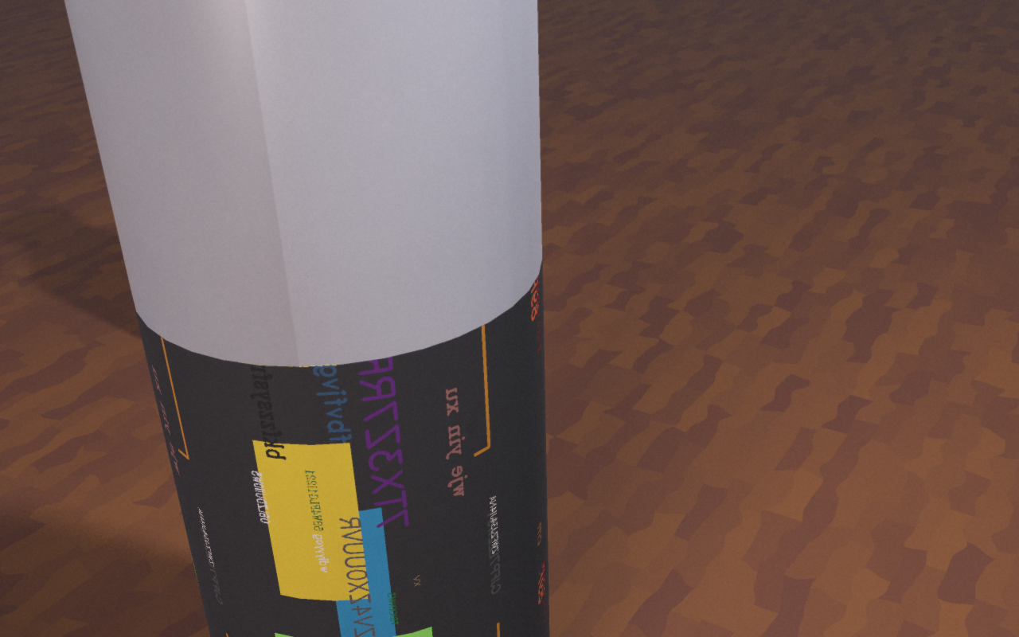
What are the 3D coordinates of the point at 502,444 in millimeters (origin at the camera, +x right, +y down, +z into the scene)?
(-1, 27, 223)

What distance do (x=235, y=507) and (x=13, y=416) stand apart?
0.973 ft

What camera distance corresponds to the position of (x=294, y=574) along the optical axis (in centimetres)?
22.0

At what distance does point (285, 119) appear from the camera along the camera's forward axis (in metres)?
0.172

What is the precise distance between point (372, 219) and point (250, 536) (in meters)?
0.077

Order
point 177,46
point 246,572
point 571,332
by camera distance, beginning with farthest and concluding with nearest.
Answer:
1. point 571,332
2. point 246,572
3. point 177,46

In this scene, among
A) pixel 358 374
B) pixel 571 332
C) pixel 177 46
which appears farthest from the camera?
pixel 571 332

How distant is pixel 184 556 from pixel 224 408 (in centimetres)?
20.0

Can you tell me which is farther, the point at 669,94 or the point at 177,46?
the point at 669,94

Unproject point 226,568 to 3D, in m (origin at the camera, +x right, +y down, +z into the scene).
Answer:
(-0.061, 0.054, 0.229)

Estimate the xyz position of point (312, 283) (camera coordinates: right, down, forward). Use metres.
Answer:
(-0.035, -0.006, 0.186)

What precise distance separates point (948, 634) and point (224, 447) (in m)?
0.246

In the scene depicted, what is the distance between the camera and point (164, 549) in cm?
38.5

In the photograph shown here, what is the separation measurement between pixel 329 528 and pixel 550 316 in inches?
12.75

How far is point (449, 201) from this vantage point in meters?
0.189

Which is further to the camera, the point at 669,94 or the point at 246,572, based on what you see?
the point at 669,94

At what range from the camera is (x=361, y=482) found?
0.681ft

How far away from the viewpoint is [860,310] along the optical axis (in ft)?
1.719

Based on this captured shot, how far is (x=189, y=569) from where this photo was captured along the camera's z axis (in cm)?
37.5

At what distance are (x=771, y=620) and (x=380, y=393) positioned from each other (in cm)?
20.1

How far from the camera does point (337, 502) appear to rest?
210 mm

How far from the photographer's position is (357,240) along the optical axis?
184mm

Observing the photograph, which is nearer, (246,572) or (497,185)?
(497,185)
